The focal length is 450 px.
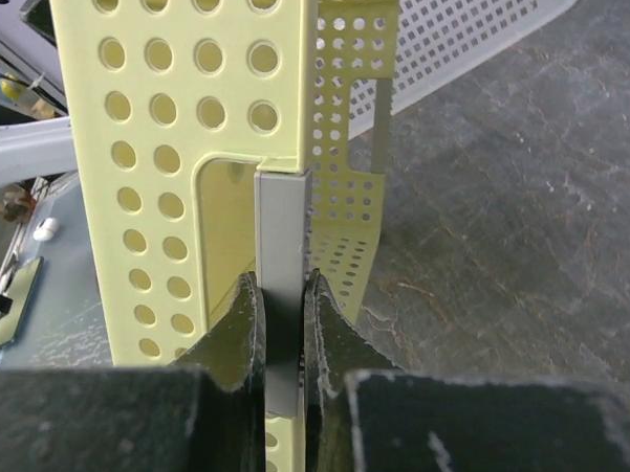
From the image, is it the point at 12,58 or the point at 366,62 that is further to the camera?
the point at 12,58

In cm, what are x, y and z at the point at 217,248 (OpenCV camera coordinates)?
(-3.3, 0.4, 15.1)

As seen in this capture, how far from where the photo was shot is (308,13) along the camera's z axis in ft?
0.360

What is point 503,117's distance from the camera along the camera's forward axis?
424 millimetres

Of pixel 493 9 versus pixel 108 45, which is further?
pixel 493 9

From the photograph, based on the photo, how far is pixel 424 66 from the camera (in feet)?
1.597

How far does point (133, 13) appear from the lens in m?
0.120

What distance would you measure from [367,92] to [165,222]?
1.289 feet

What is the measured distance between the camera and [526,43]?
0.458m

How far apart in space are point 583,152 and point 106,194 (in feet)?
1.178

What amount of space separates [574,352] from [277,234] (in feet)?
0.844

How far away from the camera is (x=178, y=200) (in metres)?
0.143

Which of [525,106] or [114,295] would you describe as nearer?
[114,295]

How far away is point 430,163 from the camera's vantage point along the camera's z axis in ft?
1.443

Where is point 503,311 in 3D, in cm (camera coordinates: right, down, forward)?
(13.5, 5.4, 33.1)

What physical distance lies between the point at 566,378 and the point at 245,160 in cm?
26.5

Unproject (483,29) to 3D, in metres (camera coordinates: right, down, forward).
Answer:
(0.172, -0.211, 0.468)

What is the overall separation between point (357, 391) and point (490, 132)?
433 mm

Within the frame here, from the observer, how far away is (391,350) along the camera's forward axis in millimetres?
358

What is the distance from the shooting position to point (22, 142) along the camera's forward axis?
0.492 metres

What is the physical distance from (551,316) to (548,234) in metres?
0.065

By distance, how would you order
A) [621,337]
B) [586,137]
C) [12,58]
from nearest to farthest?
1. [621,337]
2. [586,137]
3. [12,58]

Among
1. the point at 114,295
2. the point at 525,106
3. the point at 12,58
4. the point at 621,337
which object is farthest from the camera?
the point at 12,58
